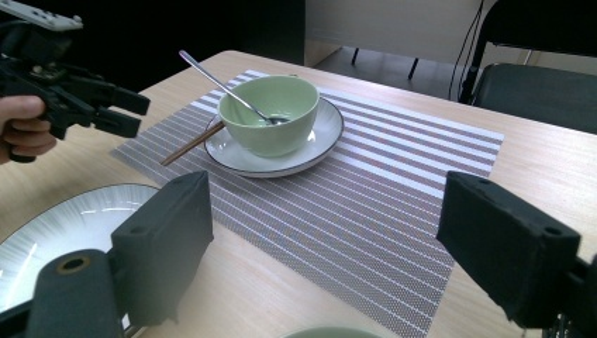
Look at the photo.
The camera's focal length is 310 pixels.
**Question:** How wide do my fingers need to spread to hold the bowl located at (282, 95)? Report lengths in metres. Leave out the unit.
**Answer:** 0.117

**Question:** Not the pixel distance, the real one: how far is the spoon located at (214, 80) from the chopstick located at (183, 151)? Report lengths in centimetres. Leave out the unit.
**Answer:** 9.7

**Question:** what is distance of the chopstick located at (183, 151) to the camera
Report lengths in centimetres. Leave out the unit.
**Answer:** 38.1

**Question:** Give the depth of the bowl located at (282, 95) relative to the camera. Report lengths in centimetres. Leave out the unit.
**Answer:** 41.4

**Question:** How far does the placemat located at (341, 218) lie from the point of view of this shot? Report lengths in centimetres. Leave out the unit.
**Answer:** 31.4

